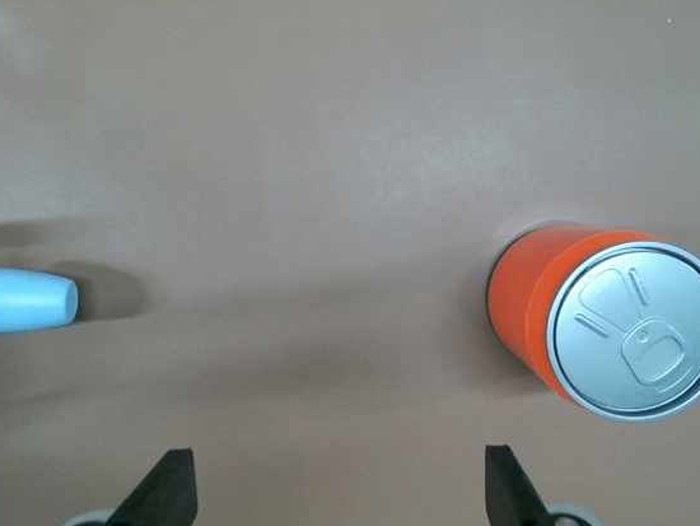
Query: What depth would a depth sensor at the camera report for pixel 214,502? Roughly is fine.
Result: 69 cm.
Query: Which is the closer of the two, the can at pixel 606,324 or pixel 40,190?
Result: The can at pixel 606,324.
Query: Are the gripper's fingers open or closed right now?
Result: Open, fingers spread apart
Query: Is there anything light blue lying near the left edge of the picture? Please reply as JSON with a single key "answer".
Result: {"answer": "yes"}
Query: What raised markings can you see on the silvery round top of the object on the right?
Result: It has a molded pull-tab shape with a few short raised bars and curved outlines around it.
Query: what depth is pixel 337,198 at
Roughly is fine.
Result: 63 cm.
